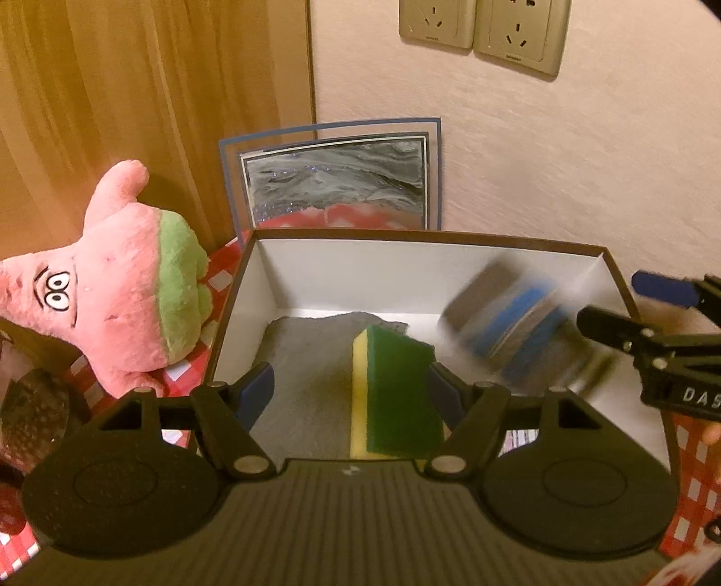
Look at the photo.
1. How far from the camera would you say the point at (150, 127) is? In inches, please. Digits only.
10.4
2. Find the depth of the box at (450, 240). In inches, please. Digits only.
10.6
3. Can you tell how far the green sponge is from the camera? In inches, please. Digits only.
9.8
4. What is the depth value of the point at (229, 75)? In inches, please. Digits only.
11.8
